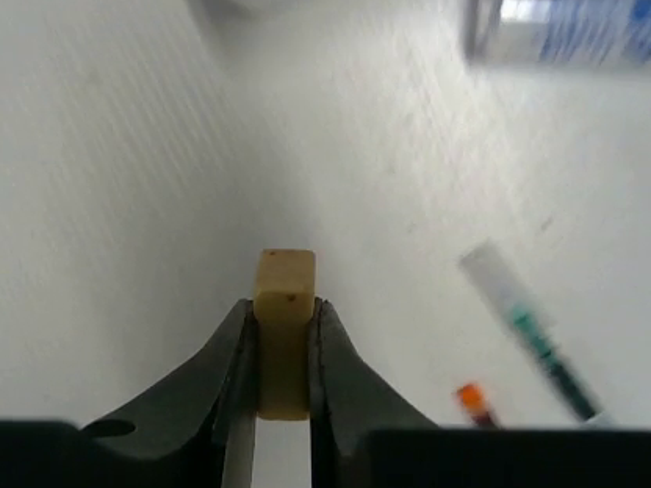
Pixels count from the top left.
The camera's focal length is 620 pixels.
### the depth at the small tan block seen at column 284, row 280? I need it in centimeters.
12.9 cm.

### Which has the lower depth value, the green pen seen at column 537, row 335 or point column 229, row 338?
Point column 229, row 338.

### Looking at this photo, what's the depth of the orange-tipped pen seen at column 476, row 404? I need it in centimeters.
25.9 cm.

